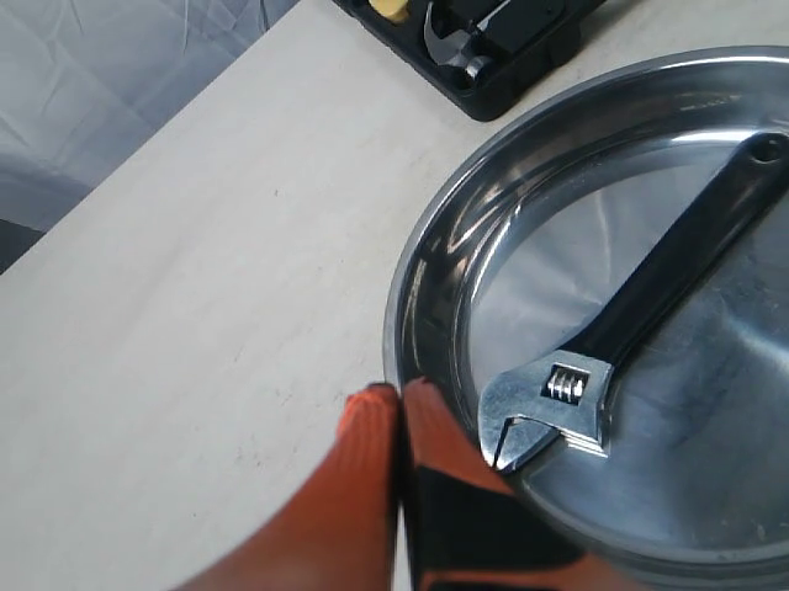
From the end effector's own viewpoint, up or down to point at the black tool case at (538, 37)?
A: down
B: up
B
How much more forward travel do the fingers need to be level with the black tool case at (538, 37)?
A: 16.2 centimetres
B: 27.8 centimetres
B
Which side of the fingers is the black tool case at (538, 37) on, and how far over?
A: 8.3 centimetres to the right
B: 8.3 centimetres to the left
A
